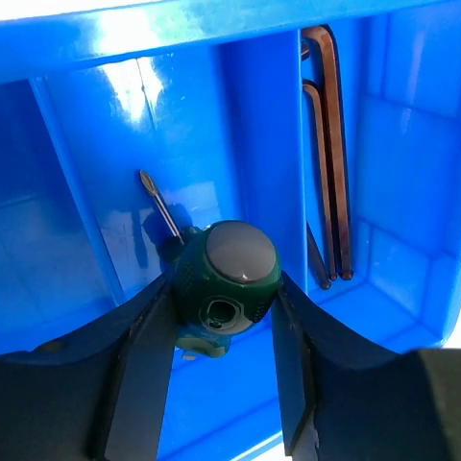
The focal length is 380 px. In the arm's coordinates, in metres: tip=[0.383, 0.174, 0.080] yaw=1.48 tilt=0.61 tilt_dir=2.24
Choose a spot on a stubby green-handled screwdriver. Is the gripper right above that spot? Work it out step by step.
Stubby green-handled screwdriver: pixel (232, 254)
Going straight down, the gripper lands at: (225, 278)
Offset right in the image ≈ -0.006 m
Offset up in the image ≈ 0.022 m
Image right, in the arm's axes = (cos(yaw), sin(yaw)) = (cos(1.48), sin(1.48)) = (0.091, 0.996)
Image up, in the arm's axes = (-sin(yaw), cos(yaw)) = (-0.996, 0.091)
Move = offset right × image right + offset up × image up = -0.006 × (0.091, 0.996) + 0.022 × (-0.996, 0.091) = (-0.022, -0.004) m
Target = tip + move = (0.383, 0.174) + (-0.022, -0.004) = (0.361, 0.170) m
Length of the move = √((-0.022)² + (-0.004)²) = 0.022 m
Lined up (within 0.02 m)? 0.022 ≥ 0.02, so no
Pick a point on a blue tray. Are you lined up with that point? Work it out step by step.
Blue tray: pixel (79, 58)
Going straight down, the gripper lands at: (225, 278)
Offset right in the image ≈ -0.041 m
Offset up in the image ≈ 0.081 m
Image right, in the arm's axes = (cos(yaw), sin(yaw)) = (cos(1.48), sin(1.48)) = (0.091, 0.996)
Image up, in the arm's axes = (-sin(yaw), cos(yaw)) = (-0.996, 0.091)
Move = offset right × image right + offset up × image up = -0.041 × (0.091, 0.996) + 0.081 × (-0.996, 0.091) = (-0.084, -0.033) m
Target = tip + move = (0.383, 0.174) + (-0.084, -0.033) = (0.299, 0.141) m
Length of the move = √((-0.084)² + (-0.033)²) = 0.090 m
Lined up (within 0.02 m)? 0.090 ≥ 0.02, so no
